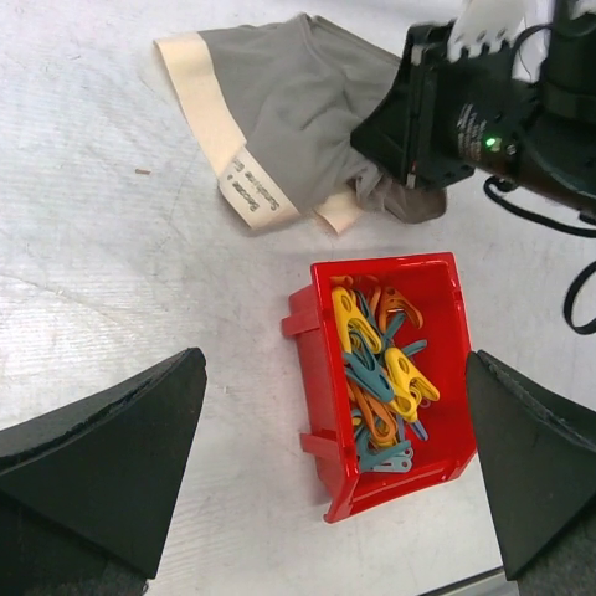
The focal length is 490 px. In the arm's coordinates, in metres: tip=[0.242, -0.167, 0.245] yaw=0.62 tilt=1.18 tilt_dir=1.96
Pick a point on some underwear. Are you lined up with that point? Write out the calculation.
Underwear: pixel (282, 99)
Spot straight below the gripper: (197, 392)
Error right in the picture ≈ 0.046 m
Error up in the picture ≈ 0.246 m
Picture right, in the arm's axes = (cos(yaw), sin(yaw)) = (cos(0.62), sin(0.62)) = (0.814, 0.581)
Picture up, in the arm's axes = (-sin(yaw), cos(yaw)) = (-0.581, 0.814)
Move = error right × picture right + error up × picture up = 0.046 × (0.814, 0.581) + 0.246 × (-0.581, 0.814) = (-0.105, 0.227) m
New position = tip + move = (0.242, -0.167) + (-0.105, 0.227) = (0.137, 0.060) m
Length of the move = √((-0.105)² + 0.227²) = 0.250 m
Lined up (within 0.02 m)? 0.250 ≥ 0.02, so no
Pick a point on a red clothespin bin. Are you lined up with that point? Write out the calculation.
Red clothespin bin: pixel (381, 265)
Spot straight below the gripper: (197, 392)
Error right in the picture ≈ 0.104 m
Error up in the picture ≈ 0.089 m
Picture right, in the arm's axes = (cos(yaw), sin(yaw)) = (cos(0.62), sin(0.62)) = (0.814, 0.581)
Picture up, in the arm's axes = (-sin(yaw), cos(yaw)) = (-0.581, 0.814)
Move = error right × picture right + error up × picture up = 0.104 × (0.814, 0.581) + 0.089 × (-0.581, 0.814) = (0.033, 0.133) m
New position = tip + move = (0.242, -0.167) + (0.033, 0.133) = (0.275, -0.034) m
Length of the move = √(0.033² + 0.133²) = 0.137 m
Lined up (within 0.02 m)? 0.137 ≥ 0.02, so no
